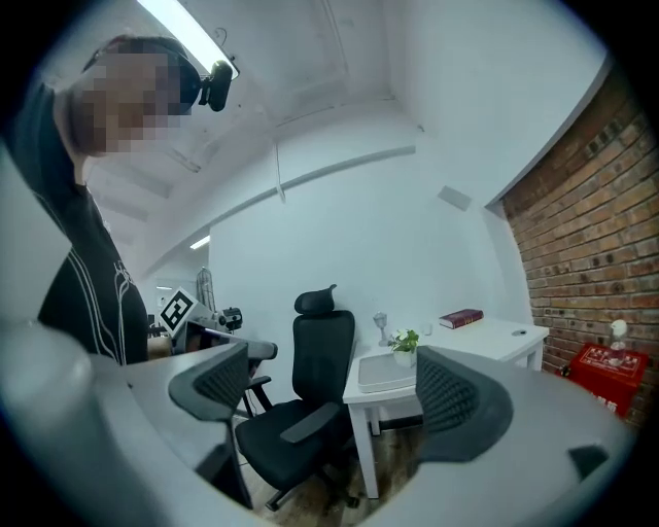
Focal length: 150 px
Depth of the spot at 298,327 from the viewer? Answer in meters. Format: JSON -> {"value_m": 0.979}
Quick one: depth of the spot at 352,203? Answer in meters. Format: JSON -> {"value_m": 1.123}
If I'm looking through this camera, how far away is the spot at 401,179? Answer in meters. Format: JSON -> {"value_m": 1.059}
Which is the more faraway one, the spot at 379,203 or the spot at 338,367? Format: JSON -> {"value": "spot at 379,203"}
Please tell me the depth of the spot at 306,185 as seen from the camera. Answer in meters. Format: JSON -> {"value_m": 1.255}
Please tell me the depth of the spot at 382,172 as seen from the camera. Answer in meters. Format: JSON -> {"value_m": 1.106}
